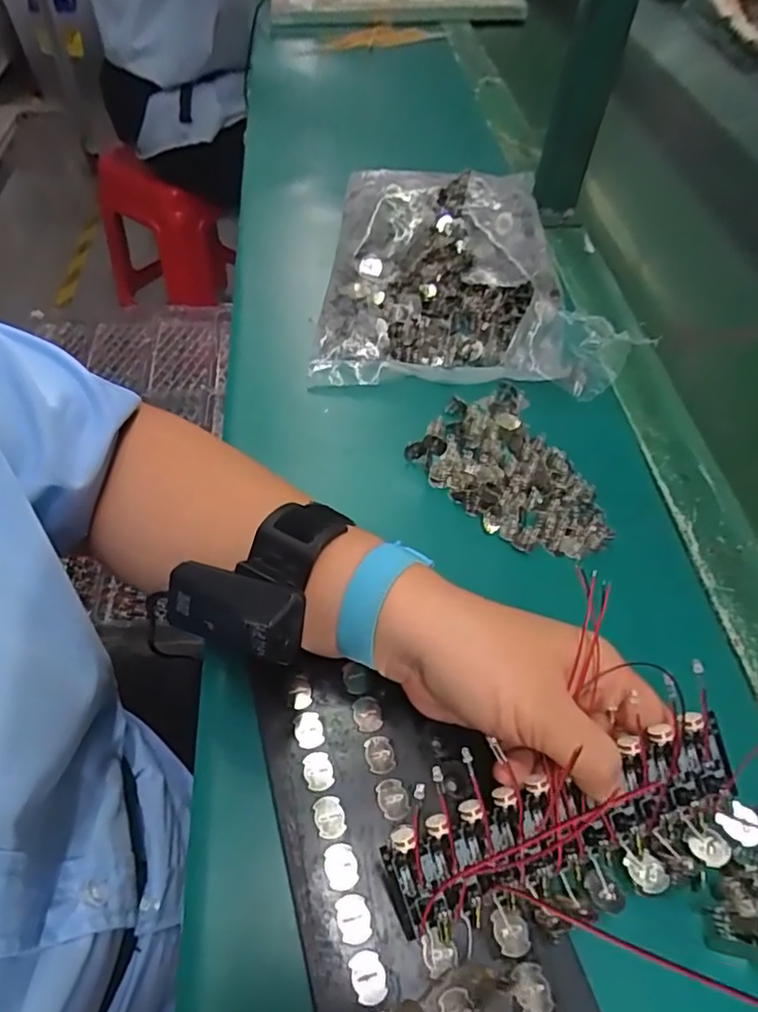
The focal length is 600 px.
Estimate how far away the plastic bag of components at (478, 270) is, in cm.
51.7
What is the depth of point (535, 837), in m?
0.26
